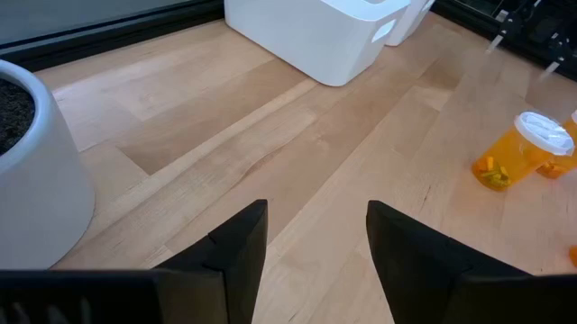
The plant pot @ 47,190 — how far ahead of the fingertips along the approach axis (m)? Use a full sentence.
The forward offset of the plant pot @ 47,190 from the gripper's fingertips along the gripper's axis is 0.019 meters.
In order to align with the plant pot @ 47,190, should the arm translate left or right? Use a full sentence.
The plant pot @ 47,190 is positioned to the gripper's left.
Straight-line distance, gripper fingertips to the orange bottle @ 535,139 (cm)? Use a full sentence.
From the end effector fingertips to the orange bottle @ 535,139 it is 23.0 centimeters.
